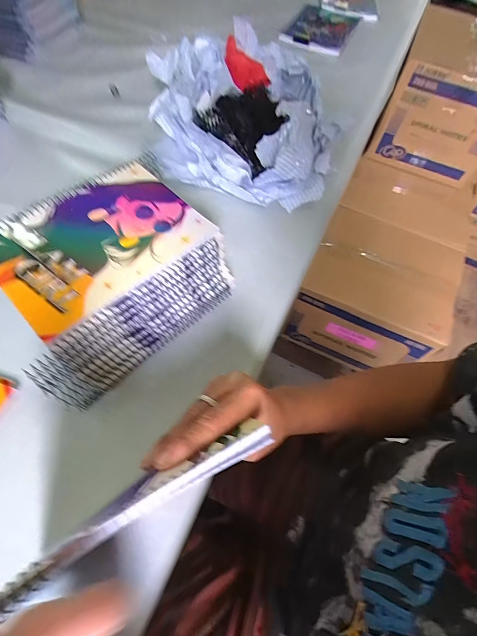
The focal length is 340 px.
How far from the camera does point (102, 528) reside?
18.0 cm

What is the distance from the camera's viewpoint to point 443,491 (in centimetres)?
22.0

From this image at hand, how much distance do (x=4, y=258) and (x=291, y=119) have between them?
1.333ft

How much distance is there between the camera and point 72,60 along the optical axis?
72.2 cm

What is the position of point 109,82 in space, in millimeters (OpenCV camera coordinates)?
(-245, -448, 644)

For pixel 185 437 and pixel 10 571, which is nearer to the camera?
pixel 185 437

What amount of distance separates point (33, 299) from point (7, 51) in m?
0.668

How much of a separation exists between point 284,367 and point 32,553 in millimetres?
1025

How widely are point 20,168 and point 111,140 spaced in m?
0.145

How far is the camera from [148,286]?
32.1cm

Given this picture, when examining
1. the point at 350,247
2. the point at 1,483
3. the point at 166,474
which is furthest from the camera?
the point at 350,247

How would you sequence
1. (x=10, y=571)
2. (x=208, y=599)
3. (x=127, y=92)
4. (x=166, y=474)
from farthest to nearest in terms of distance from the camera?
1. (x=127, y=92)
2. (x=208, y=599)
3. (x=10, y=571)
4. (x=166, y=474)

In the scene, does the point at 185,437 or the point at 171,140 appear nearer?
the point at 185,437

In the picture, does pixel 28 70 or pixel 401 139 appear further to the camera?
pixel 401 139

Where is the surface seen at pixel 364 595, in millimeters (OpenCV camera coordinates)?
(79, 174, 212)

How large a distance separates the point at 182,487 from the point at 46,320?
18.7 cm

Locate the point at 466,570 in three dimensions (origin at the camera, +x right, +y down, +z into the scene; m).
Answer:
(0.122, 0.135, 0.181)

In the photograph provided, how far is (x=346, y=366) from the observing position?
108.1cm

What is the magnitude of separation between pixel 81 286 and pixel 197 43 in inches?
20.84

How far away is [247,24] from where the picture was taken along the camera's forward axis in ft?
1.786

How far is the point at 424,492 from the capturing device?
232mm

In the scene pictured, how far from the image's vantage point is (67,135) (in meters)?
0.555

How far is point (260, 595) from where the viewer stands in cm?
37.5
